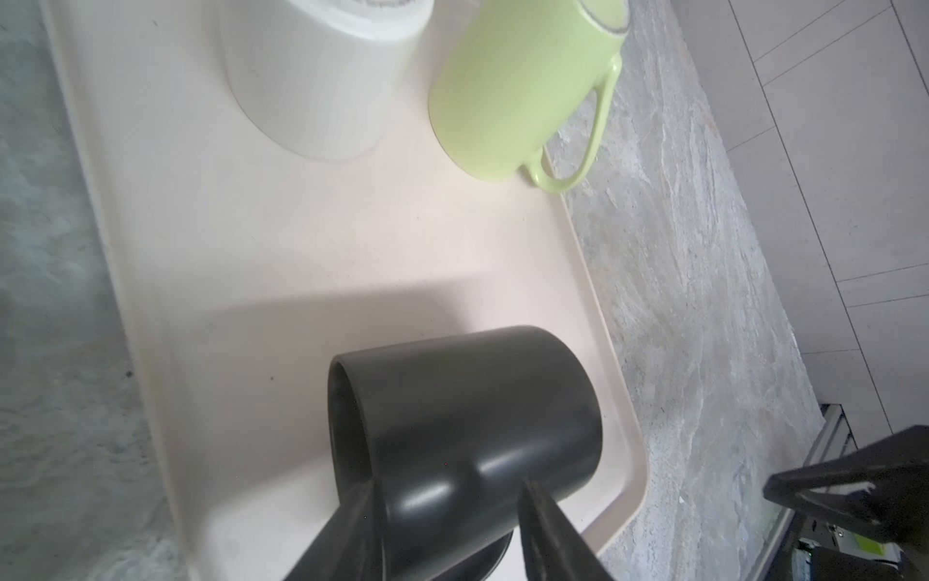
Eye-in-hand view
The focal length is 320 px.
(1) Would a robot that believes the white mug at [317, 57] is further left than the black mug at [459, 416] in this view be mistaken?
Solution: no
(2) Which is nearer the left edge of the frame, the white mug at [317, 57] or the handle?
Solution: the white mug
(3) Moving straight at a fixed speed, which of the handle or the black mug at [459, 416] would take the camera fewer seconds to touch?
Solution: the black mug
